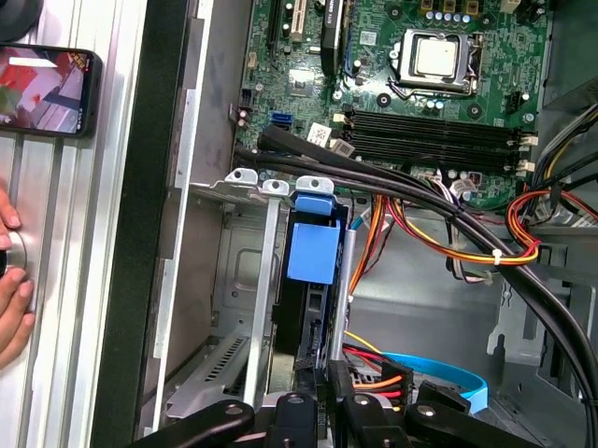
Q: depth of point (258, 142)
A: approx. 290 mm
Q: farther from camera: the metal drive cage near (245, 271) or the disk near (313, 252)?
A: the metal drive cage
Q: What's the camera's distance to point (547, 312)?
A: approx. 208 mm
